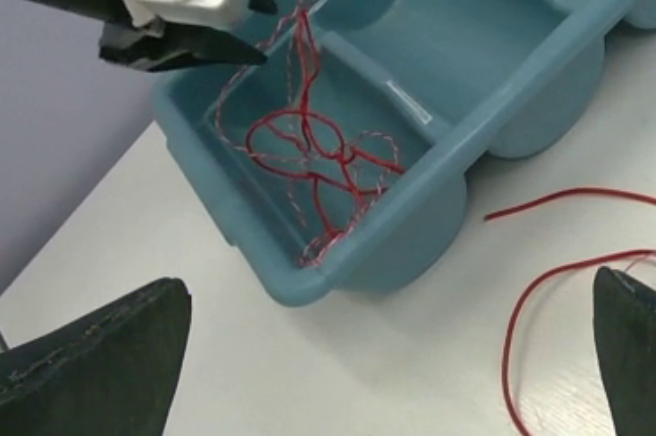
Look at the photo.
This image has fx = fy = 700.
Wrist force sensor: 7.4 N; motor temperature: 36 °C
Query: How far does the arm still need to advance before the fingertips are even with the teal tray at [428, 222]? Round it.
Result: 7 inches more.
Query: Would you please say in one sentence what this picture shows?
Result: The picture shows a blue-green tray with tangled red and red-and-white strands in it, on a white surface with dark gripper fingers in view.
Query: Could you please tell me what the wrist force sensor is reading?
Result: 7.4 N
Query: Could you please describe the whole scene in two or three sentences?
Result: A blue-green tray with compartments sits on a white surface, and one compartment holds a tangle of red and red-and-white strands. Another red strand lies on the surface to the right. Dark gripper fingers show at the lower left and right, and another dark, pointed gripper-like part reaches in at the top left.
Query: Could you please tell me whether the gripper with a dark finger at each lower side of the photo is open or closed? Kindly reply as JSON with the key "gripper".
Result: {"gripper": "open"}
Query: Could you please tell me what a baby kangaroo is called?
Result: A joey
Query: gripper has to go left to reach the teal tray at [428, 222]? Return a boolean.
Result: false
